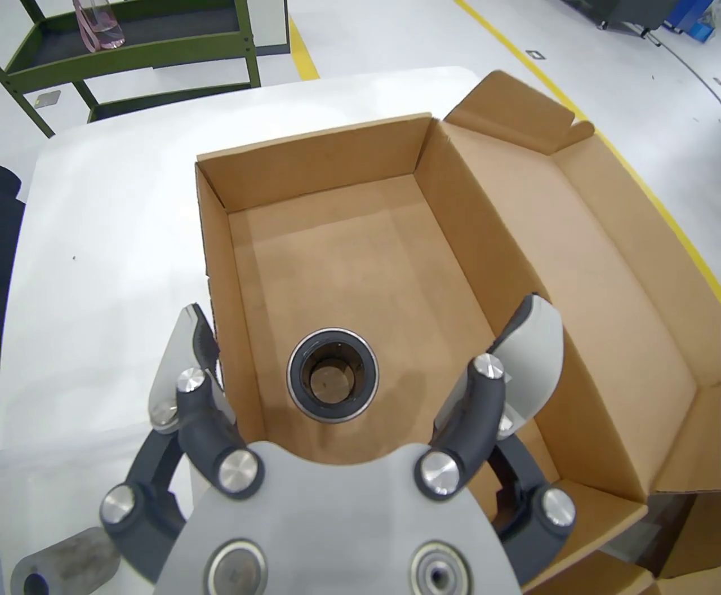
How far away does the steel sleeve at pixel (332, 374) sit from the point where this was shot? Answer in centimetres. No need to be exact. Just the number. 21
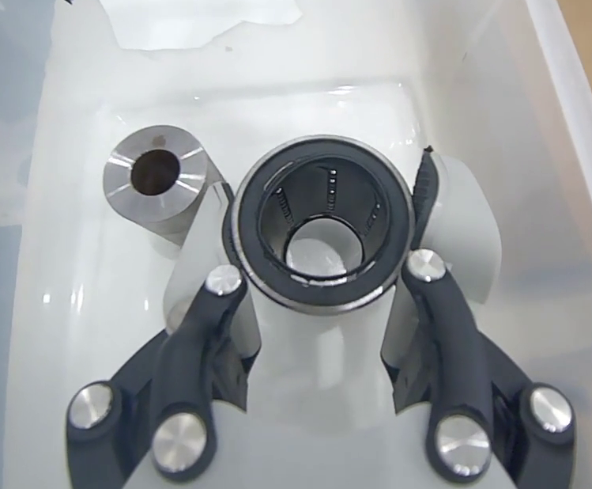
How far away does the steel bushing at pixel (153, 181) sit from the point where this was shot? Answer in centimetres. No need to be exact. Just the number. 15
